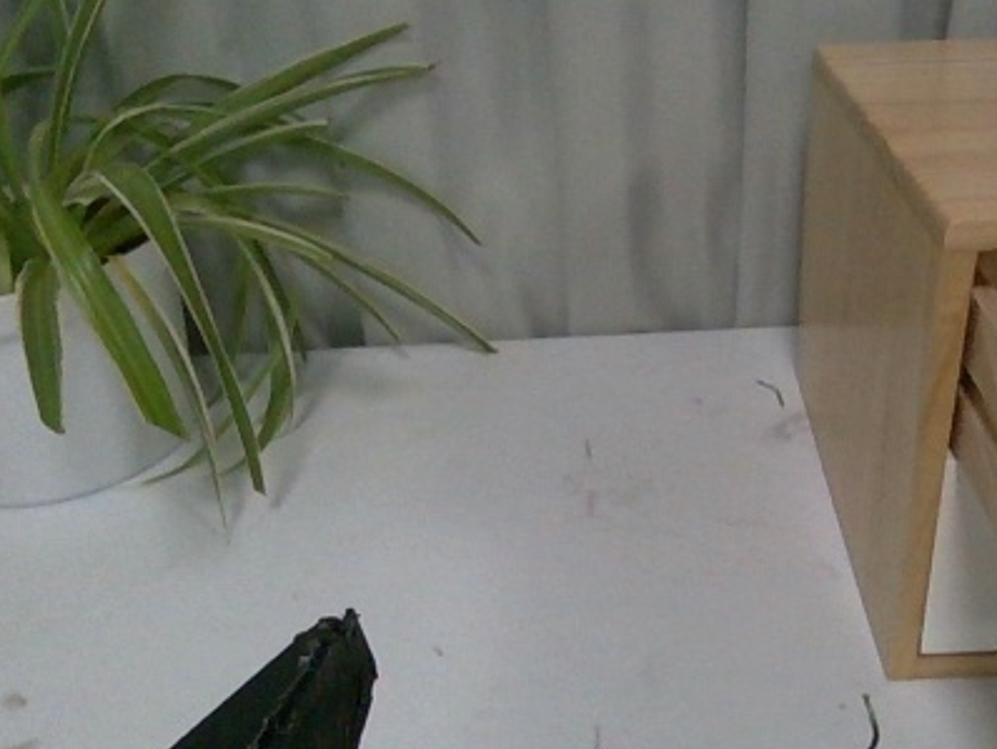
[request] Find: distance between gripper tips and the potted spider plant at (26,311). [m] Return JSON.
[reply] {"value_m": 0.41}
